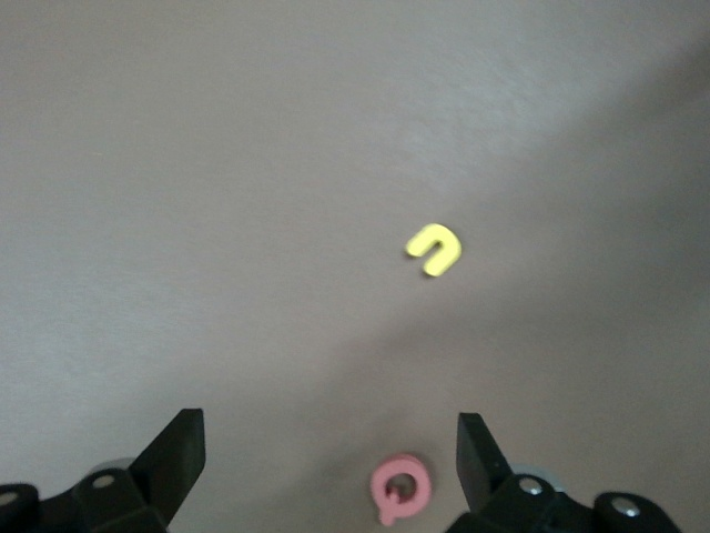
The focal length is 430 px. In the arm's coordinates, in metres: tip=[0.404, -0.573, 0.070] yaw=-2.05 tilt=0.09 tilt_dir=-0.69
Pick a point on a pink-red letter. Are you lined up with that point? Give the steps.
Pink-red letter: at (398, 489)
Where the gripper would land: (337, 382)
Gap right in the picture ≈ 0.033 m
Gap up in the picture ≈ -0.061 m
Picture right, in the arm's axes = (cos(yaw), sin(yaw)) = (cos(-2.05), sin(-2.05)) = (-0.461, -0.887)
Picture up, in the arm's axes = (-sin(yaw), cos(yaw)) = (0.887, -0.461)
Move = gap right * picture right + gap up * picture up = 0.033 * (-0.461, -0.887) + (-0.061) * (0.887, -0.461) = (-0.069, -0.001) m
Goal = tip + move = (0.404, -0.573) + (-0.069, -0.001) = (0.335, -0.574) m
Distance to move = sqrt((-0.069)^2 + (-0.001)^2) = 0.069 m
Lined up (within 0.02 m)? 0.069 >= 0.02, so no
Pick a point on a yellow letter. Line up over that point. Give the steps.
Yellow letter: at (448, 244)
Where the gripper would land: (337, 382)
Gap right in the picture ≈ 0.061 m
Gap up in the picture ≈ 0.075 m
Picture right, in the arm's axes = (cos(yaw), sin(yaw)) = (cos(-2.05), sin(-2.05)) = (-0.461, -0.887)
Picture up, in the arm's axes = (-sin(yaw), cos(yaw)) = (0.887, -0.461)
Move = gap right * picture right + gap up * picture up = 0.061 * (-0.461, -0.887) + 0.075 * (0.887, -0.461) = (0.038, -0.089) m
Goal = tip + move = (0.404, -0.573) + (0.038, -0.089) = (0.442, -0.662) m
Distance to move = sqrt(0.038^2 + (-0.089)^2) = 0.097 m
Already lined up (within 0.02 m)? 0.097 >= 0.02, so no
